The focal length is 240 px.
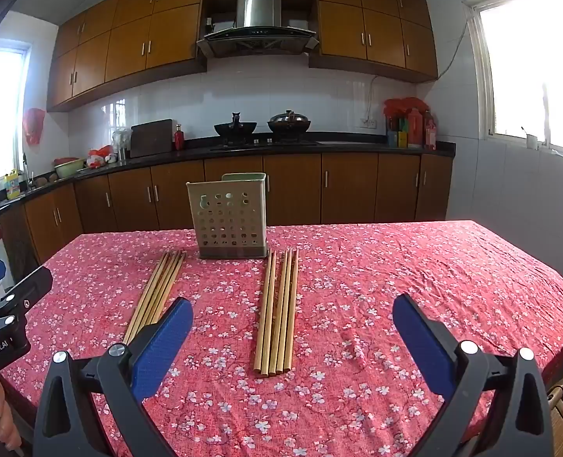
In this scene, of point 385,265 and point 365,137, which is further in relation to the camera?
point 365,137

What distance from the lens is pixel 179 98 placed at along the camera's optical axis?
1.71m

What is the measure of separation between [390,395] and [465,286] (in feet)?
0.80

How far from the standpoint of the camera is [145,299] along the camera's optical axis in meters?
0.30

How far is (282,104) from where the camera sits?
1822 millimetres

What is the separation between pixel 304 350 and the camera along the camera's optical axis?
0.23m

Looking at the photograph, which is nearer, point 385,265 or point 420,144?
point 385,265

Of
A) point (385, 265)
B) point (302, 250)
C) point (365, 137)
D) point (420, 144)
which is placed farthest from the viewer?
point (365, 137)

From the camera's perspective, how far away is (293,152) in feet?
4.75

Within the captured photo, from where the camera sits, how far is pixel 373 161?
151.0 cm

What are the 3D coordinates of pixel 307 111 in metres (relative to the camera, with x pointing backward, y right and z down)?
(-1.862, 0.211, -0.990)

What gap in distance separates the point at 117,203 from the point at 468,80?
2.76m

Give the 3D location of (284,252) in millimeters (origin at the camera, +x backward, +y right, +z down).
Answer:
(-445, 6, 44)

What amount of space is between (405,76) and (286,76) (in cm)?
107.8

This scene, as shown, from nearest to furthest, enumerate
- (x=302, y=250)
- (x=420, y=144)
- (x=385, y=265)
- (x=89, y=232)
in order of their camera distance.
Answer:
(x=385, y=265)
(x=302, y=250)
(x=89, y=232)
(x=420, y=144)

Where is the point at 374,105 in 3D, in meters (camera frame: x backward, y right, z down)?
(-1.879, 0.838, -1.132)

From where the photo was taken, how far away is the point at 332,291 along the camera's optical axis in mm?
327

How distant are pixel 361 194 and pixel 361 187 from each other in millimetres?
50

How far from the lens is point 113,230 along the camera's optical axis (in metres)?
1.49

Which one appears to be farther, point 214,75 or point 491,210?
point 214,75

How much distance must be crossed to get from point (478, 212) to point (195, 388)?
1.94 metres

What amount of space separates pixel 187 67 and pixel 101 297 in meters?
1.83

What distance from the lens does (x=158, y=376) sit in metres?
0.07
